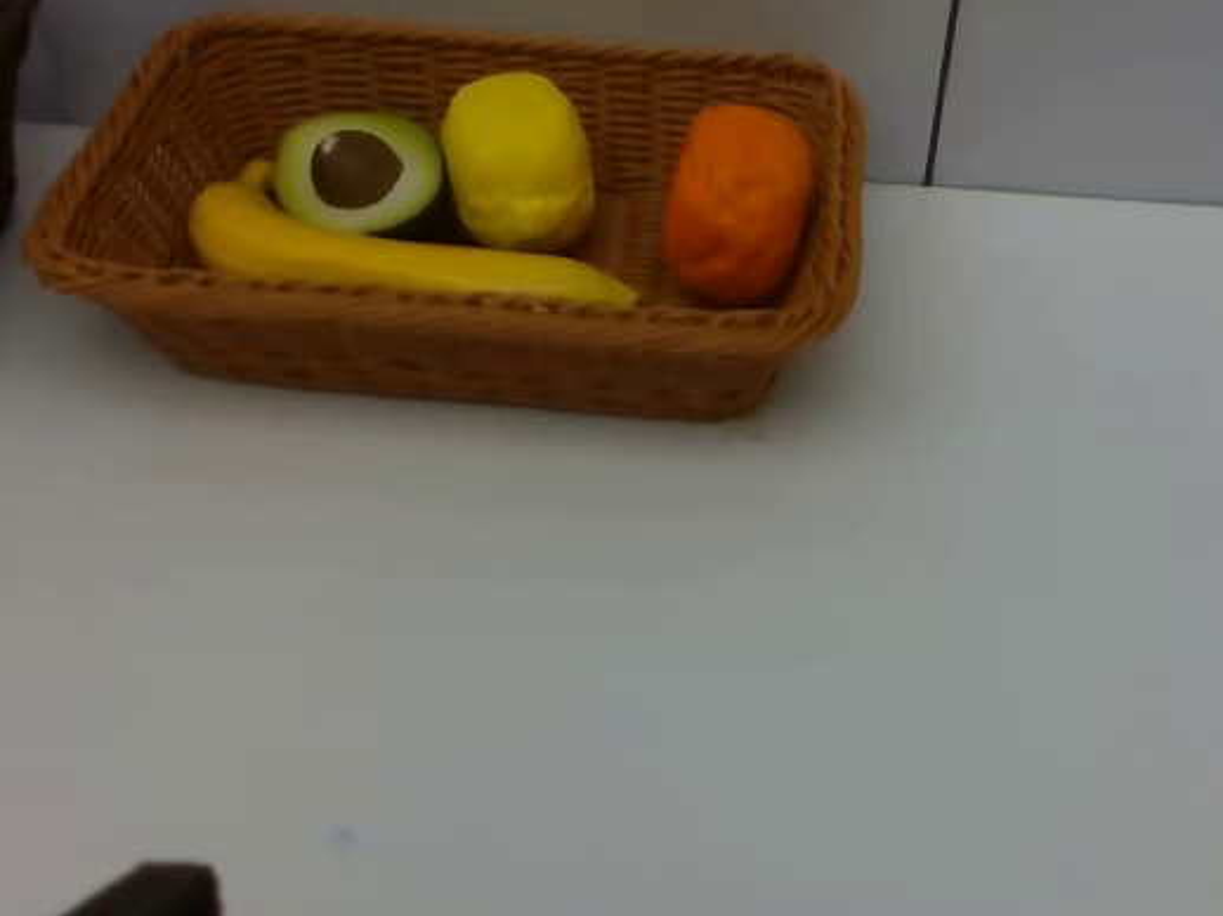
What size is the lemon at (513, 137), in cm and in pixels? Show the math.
True size ~ 7.1 cm
Endpoints: (499, 77), (540, 249)
Apparent size = sqrt((540 - 499)**2 + (249 - 77)**2) = 177 px
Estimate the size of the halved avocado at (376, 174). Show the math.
True size ~ 6.9 cm
Endpoints: (275, 174), (445, 174)
Apparent size = 445 - 275 = 170 px
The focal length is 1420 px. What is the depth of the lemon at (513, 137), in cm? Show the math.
Depth = focal length * true size / apparent size = 1420 * 7.1 / 177 = 57.0 cm
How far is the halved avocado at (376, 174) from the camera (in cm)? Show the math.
Depth = focal length * true size / apparent size = 1420 * 6.9 / 170 = 57.6 cm
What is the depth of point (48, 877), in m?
0.414
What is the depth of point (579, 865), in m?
0.423
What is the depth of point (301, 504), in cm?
52.0
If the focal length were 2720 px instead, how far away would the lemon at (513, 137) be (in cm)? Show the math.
Depth = focal length * true size / apparent size = 2720 * 7.1 / 177 = 109.1 cm
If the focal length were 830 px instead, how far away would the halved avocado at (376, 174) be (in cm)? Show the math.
Depth = focal length * true size / apparent size = 830 * 6.9 / 170 = 33.7 cm
